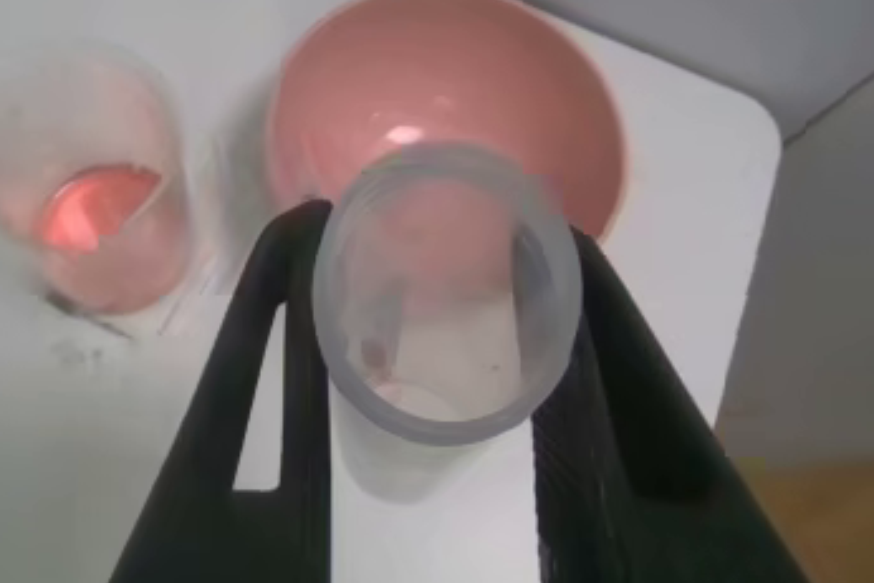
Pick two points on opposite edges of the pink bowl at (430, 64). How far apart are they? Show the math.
True size ≈ 14.4 cm
Edge pixels: (279, 87), (616, 119)
Size in pixels = √((616 − 279)² + (119 − 87)²) = 339 px
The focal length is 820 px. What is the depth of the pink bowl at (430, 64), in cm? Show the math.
Depth = focal length × true size ÷ size in pixels = 820 × 14.4 ÷ 339 = 34.8 cm
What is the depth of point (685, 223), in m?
0.417
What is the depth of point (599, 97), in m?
0.352
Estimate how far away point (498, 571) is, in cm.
35.5
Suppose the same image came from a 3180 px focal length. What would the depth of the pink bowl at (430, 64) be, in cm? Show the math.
Depth = focal length × true size ÷ size in pixels = 3180 × 14.4 ÷ 339 = 135.1 cm
